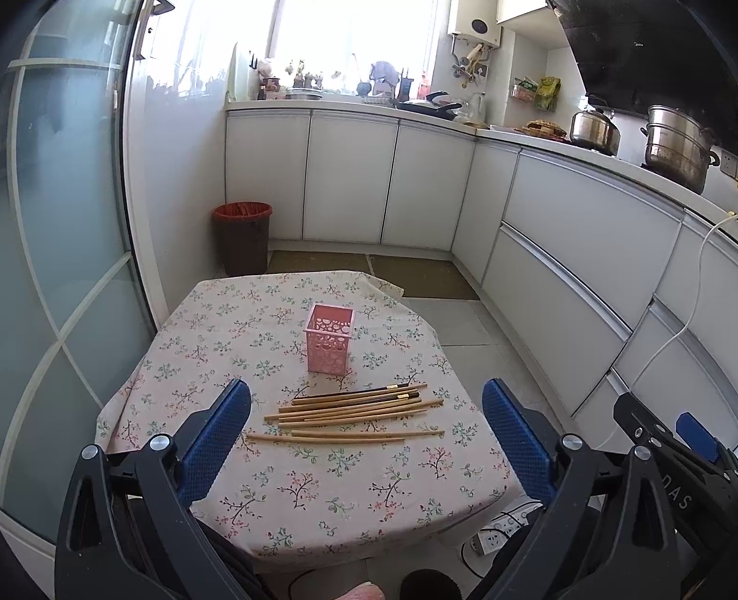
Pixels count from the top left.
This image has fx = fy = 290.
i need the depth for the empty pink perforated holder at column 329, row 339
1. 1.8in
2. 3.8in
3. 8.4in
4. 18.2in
4

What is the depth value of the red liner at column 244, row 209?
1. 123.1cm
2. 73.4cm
1

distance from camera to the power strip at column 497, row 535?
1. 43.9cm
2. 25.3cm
1

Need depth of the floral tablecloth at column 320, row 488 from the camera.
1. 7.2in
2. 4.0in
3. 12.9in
3

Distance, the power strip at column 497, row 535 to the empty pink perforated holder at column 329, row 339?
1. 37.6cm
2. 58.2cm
2

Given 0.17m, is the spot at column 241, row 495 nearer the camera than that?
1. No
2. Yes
1

